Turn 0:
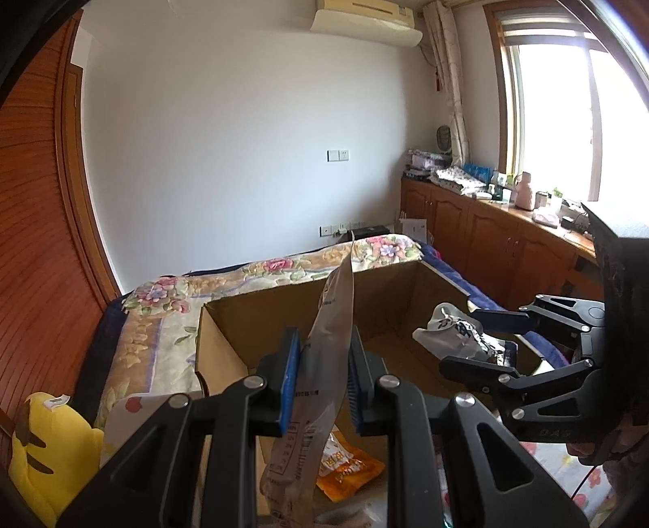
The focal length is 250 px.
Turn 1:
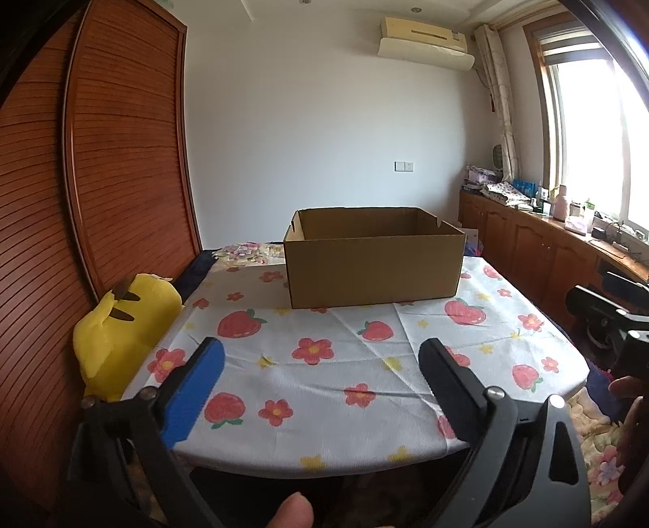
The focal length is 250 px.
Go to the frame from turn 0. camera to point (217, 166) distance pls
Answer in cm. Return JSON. {"estimate_cm": 149.8}
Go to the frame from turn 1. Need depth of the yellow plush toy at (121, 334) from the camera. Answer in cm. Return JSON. {"estimate_cm": 44.6}
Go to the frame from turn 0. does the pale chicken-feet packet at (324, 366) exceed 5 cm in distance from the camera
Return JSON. {"estimate": true}
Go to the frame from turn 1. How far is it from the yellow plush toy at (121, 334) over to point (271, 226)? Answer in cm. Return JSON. {"estimate_cm": 179.8}
